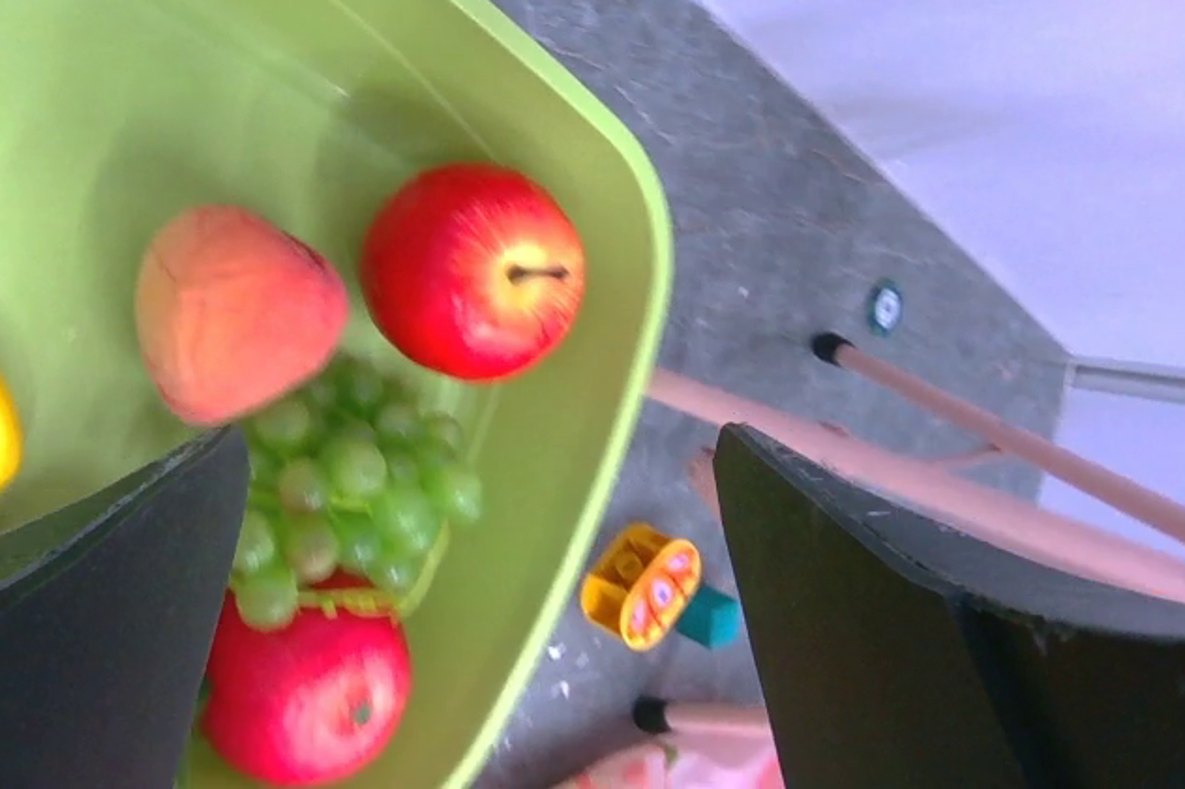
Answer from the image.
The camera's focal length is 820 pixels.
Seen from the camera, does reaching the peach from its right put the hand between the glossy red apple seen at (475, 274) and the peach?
Yes.
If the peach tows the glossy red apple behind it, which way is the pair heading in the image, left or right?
Left.
